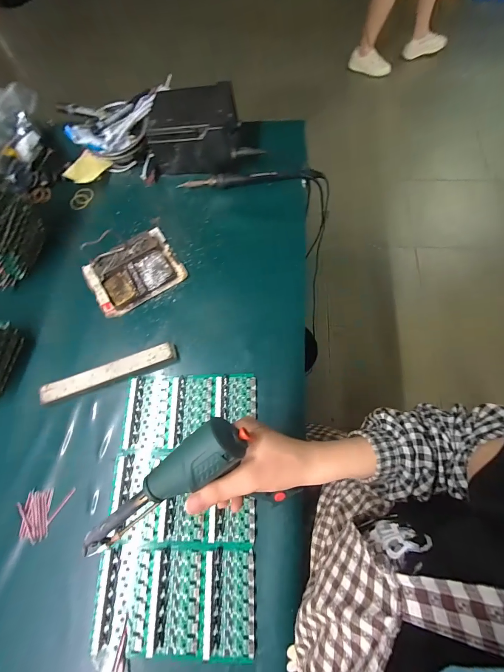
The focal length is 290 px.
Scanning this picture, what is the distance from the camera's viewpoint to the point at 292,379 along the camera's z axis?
42.1cm

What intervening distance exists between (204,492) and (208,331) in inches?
9.65

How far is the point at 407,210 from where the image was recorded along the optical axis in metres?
1.394

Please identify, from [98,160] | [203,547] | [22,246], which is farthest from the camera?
[98,160]

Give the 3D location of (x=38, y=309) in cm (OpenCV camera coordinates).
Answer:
(-35.7, -4.5, 48.3)

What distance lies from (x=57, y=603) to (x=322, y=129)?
1.947 meters

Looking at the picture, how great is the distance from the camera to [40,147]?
0.563 meters

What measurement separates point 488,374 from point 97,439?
1407 mm

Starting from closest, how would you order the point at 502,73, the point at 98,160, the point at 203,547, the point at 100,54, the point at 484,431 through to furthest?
the point at 484,431 → the point at 203,547 → the point at 98,160 → the point at 100,54 → the point at 502,73

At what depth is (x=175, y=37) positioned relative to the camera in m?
1.283

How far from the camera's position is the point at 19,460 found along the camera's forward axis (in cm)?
40.9

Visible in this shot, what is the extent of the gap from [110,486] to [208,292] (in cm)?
30.6

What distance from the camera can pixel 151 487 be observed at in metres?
0.255

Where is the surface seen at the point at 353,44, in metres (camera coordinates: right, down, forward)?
(0.539, -1.549, 1.540)

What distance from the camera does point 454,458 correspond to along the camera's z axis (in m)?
0.283

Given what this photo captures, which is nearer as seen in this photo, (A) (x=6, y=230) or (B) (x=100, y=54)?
(A) (x=6, y=230)

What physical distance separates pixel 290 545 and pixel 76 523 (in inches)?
10.74

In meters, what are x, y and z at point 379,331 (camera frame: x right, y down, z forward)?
(0.490, -0.016, 1.115)

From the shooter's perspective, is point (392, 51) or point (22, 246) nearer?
point (22, 246)

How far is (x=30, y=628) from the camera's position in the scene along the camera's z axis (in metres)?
0.339

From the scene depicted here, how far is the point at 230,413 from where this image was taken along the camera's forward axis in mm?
405

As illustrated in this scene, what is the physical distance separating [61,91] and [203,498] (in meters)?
1.575

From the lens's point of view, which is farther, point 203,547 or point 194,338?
point 194,338
